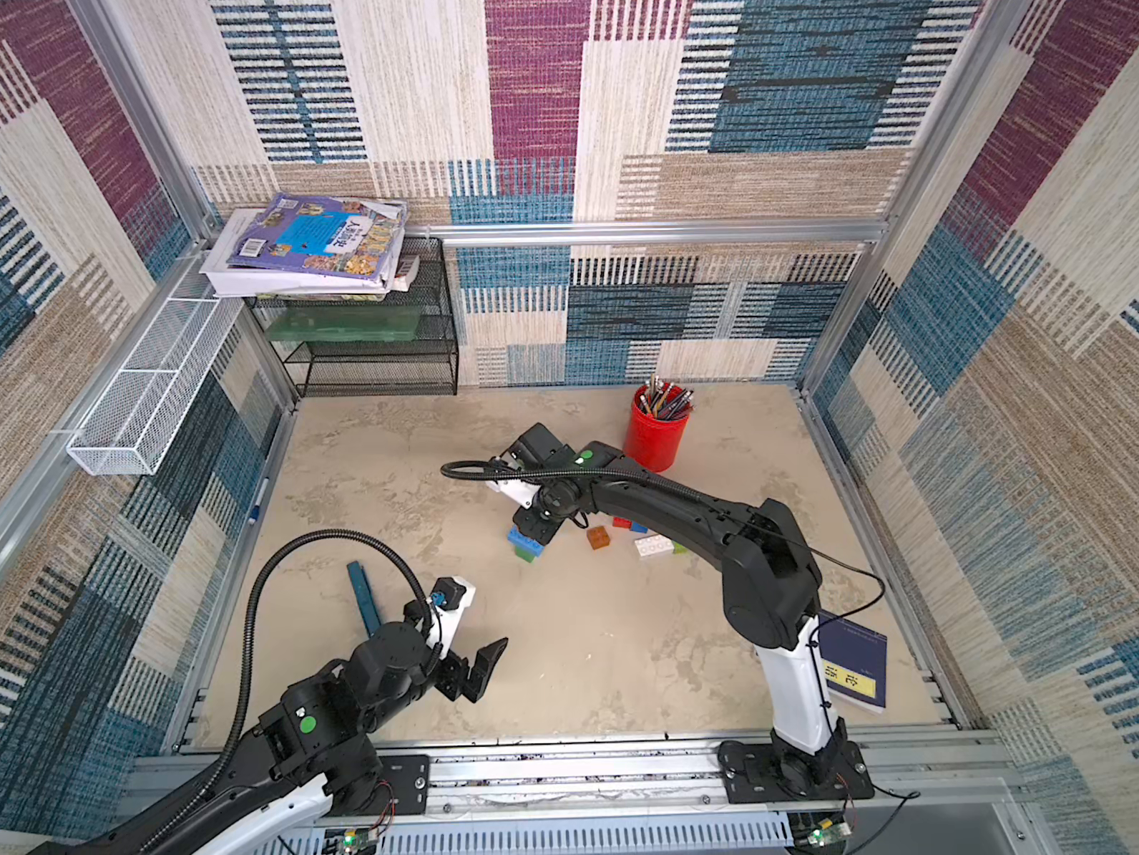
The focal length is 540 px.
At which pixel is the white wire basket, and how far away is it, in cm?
(133, 424), 72.0 cm
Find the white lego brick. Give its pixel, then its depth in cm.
(653, 545), 96.2 cm
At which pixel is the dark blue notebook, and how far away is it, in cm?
(853, 660), 84.7 cm
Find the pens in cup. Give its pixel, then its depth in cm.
(665, 400), 103.8 cm
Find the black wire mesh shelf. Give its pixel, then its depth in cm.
(398, 340), 96.1 cm
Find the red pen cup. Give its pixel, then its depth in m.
(658, 415), 1.046 m
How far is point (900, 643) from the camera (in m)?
0.883
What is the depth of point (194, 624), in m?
0.916
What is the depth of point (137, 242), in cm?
80.1
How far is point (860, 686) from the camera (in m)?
0.817
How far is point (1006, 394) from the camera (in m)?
0.753
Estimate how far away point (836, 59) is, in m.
0.773
